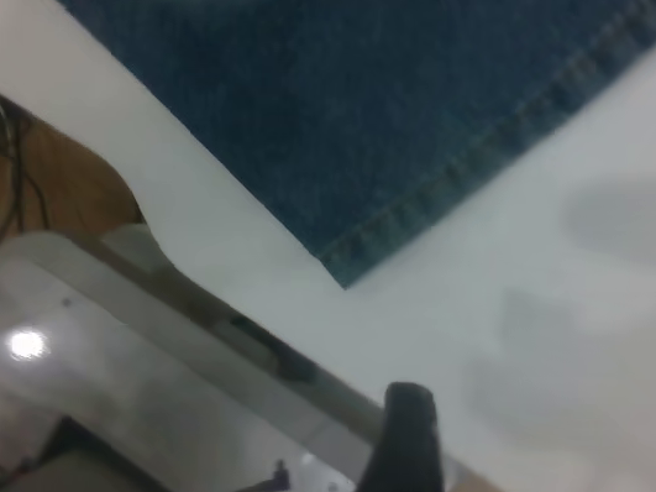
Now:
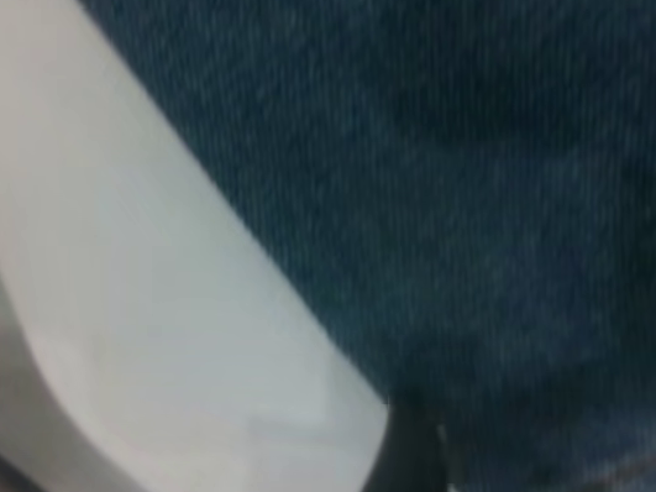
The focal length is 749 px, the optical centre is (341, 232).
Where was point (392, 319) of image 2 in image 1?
[281, 194]
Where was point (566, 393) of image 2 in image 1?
[351, 209]
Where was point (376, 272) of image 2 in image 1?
[271, 175]
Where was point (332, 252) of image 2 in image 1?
[255, 171]
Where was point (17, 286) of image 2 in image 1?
[144, 216]
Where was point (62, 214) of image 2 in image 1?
[158, 183]
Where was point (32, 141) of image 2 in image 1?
[145, 156]
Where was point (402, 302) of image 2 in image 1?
[283, 185]
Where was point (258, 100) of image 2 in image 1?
[218, 119]
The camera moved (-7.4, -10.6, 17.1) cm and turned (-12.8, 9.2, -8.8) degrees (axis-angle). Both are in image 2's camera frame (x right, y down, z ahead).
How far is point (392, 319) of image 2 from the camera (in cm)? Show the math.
In image 1: (281, 194)
Lens distortion: small
Corrected for the turn = (281, 194) rotated by (12.8, -9.2, 8.8) degrees = (173, -1)
Disparity in y = -1 − 319 = -320 px
Pixels from centre = -1 − 232 = -233 px
Depth = (focal length × move down − pixels from centre × move ahead) / disparity = (749 × (-10.6) − (-233) × 17.1) / (-320) = (-7939.4 − (-3984.3)) / (-320) = -3955.1 / (-320) = 12.4 cm
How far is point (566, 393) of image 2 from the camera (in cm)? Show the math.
In image 1: (351, 209)
Lens distortion: small
Corrected for the turn = (351, 209) rotated by (12.8, -9.2, 8.8) degrees = (245, 29)
Disparity in y = 29 − 393 = -364 px
Pixels from centre = 29 − 232 = -203 px
Depth = (focal length × move down − pixels from centre × move ahead) / disparity = (749 × (-10.6) − (-203) × 17.1) / (-364) = (-7939.4 − (-3471.3)) / (-364) = -4468.1 / (-364) = 12.3 cm
